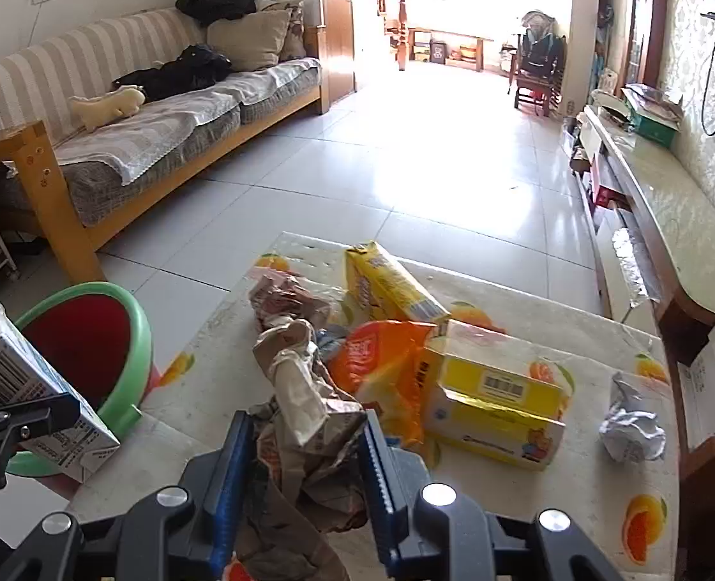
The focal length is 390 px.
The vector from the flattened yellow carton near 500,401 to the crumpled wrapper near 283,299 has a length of 21.7 cm.
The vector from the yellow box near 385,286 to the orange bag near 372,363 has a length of 9.2 cm.
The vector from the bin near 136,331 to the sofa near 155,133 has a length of 107.0 cm.
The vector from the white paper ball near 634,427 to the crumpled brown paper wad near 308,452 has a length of 31.9 cm.
